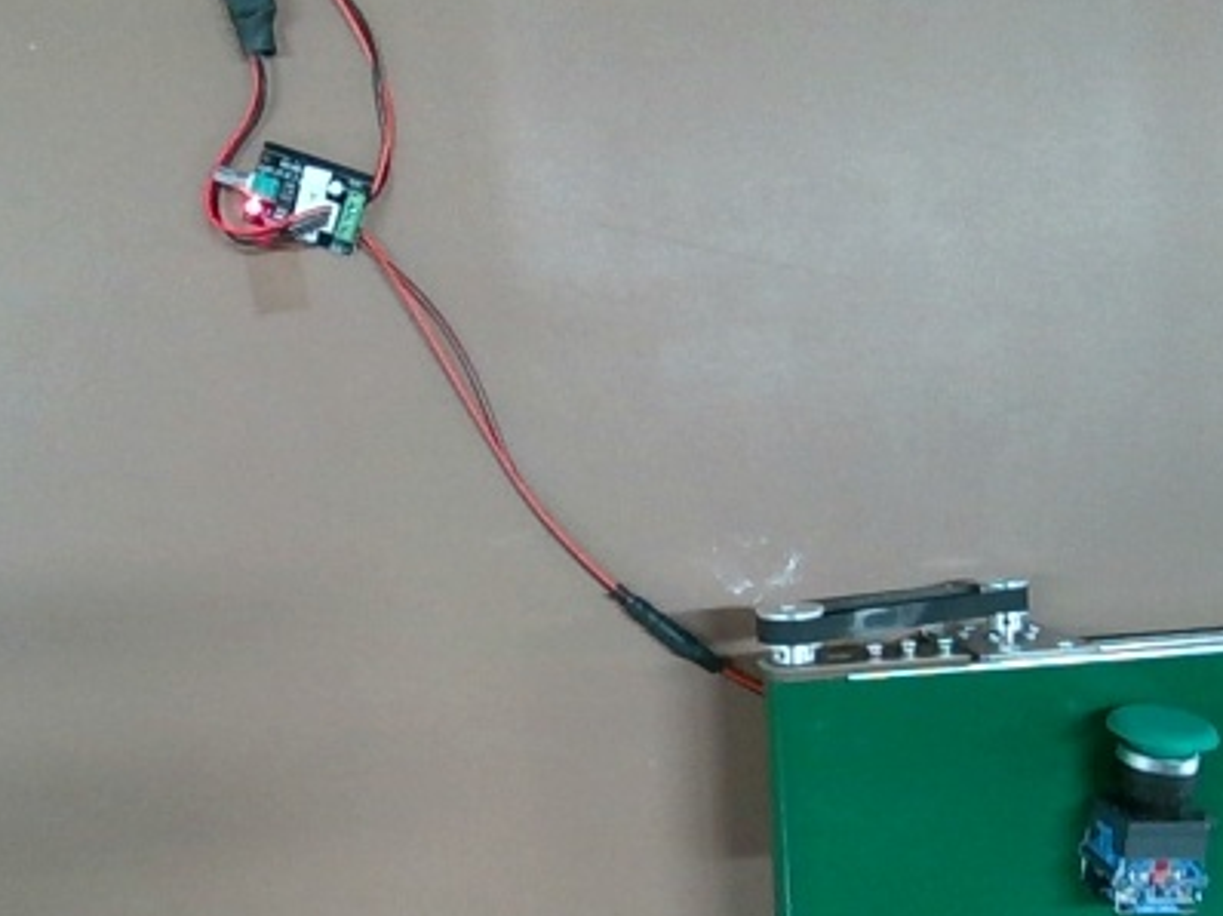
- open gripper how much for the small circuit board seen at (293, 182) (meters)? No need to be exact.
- 0.03 m
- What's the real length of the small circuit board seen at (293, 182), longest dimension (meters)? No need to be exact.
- 0.05 m
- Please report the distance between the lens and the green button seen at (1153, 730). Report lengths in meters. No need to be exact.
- 0.46 m
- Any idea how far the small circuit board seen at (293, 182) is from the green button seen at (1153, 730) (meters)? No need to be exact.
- 0.41 m
